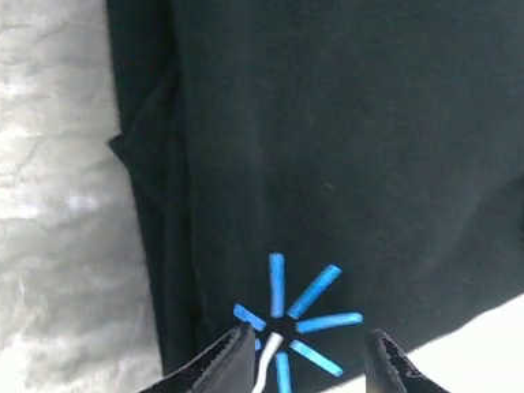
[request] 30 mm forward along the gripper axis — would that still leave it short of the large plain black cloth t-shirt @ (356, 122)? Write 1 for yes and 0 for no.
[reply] 1
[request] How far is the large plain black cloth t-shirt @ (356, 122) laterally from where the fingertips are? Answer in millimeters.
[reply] Right by 13 mm
